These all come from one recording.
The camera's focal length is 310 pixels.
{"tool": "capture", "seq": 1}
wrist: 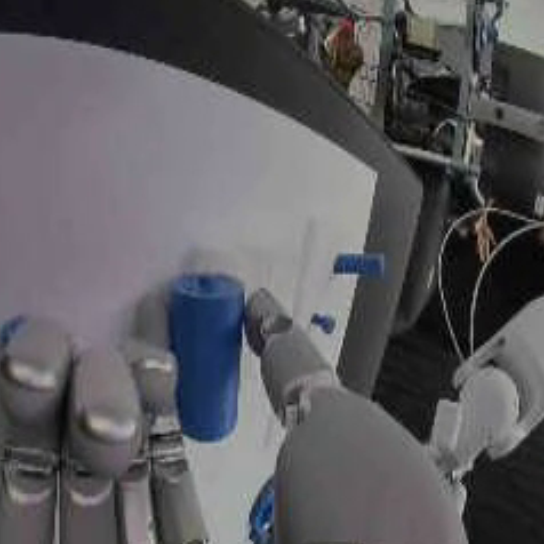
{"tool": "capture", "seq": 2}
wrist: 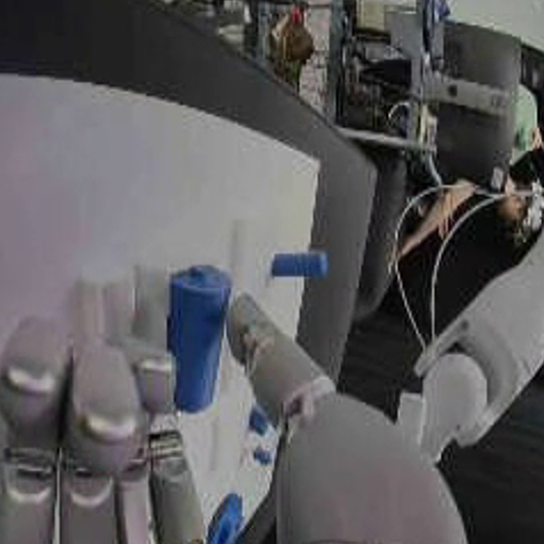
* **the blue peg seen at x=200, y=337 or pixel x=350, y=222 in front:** The blue peg seen at x=200, y=337.
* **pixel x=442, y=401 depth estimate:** 31.5 centimeters.
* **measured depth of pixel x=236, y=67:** 19.0 centimeters.
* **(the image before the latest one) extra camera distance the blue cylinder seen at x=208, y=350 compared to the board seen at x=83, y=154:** 4.0 centimeters.
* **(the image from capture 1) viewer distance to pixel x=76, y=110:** 9.2 centimeters.
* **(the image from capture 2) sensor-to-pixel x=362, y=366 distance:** 213.5 centimeters.
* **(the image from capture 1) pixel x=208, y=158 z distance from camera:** 14.9 centimeters.
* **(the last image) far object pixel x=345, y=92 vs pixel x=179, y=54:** Pixel x=345, y=92.
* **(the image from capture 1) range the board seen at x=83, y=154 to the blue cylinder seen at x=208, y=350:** 8.6 centimeters.
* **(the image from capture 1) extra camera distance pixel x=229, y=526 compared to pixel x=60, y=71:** 17.3 centimeters.
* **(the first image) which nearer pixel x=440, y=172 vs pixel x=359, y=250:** Pixel x=359, y=250.
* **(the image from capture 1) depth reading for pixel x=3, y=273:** 7.8 centimeters.
